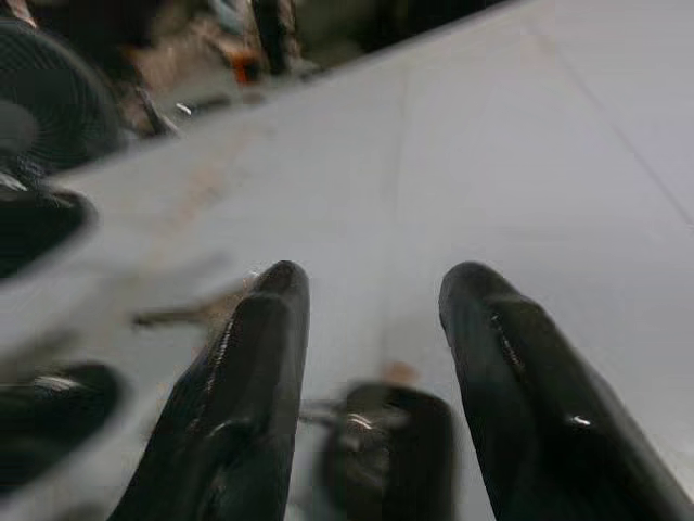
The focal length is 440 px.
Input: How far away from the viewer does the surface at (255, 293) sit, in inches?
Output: 3
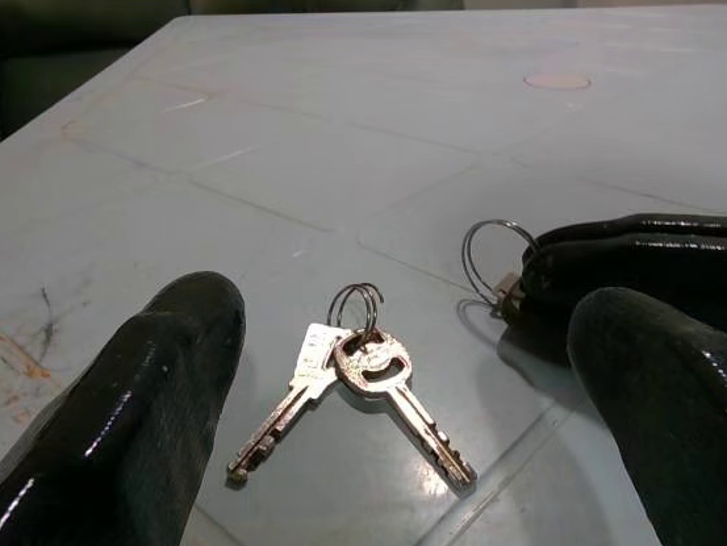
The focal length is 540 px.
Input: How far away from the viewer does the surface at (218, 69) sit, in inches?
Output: 18
